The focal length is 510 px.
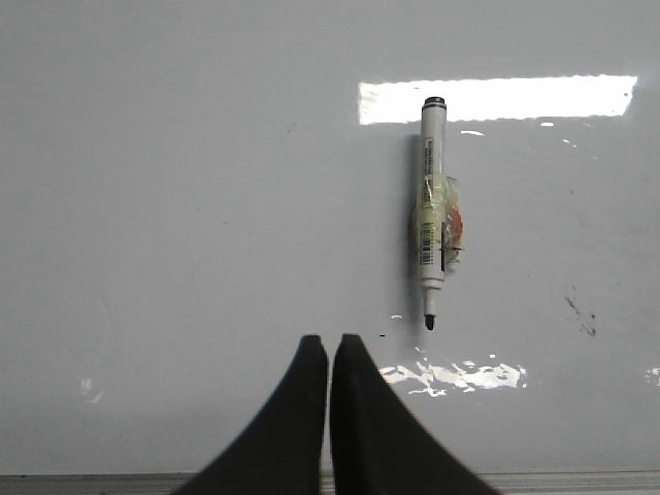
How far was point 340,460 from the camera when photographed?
0.092 meters

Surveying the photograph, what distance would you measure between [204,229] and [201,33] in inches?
5.50

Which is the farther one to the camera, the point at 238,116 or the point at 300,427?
the point at 238,116

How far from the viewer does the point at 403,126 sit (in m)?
0.325

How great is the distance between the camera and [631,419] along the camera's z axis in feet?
0.896

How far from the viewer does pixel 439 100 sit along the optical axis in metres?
0.300

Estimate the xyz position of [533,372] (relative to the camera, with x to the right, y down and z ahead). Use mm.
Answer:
(110, 79, 278)

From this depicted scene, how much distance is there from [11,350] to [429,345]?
0.728 ft

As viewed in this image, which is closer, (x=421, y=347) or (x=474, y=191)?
(x=421, y=347)

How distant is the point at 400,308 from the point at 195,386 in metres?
0.118

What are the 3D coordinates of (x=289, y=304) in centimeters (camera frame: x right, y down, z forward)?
(-2.3, 4.4, 28.4)

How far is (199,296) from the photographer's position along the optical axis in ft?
0.930

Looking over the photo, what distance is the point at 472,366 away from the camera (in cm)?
27.8

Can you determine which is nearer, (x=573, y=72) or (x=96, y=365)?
(x=96, y=365)

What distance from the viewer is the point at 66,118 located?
1.042ft

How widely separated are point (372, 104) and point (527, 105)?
10.1 cm

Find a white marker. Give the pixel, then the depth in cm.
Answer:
(433,210), 28.0 cm

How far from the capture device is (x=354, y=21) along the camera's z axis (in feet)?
1.151
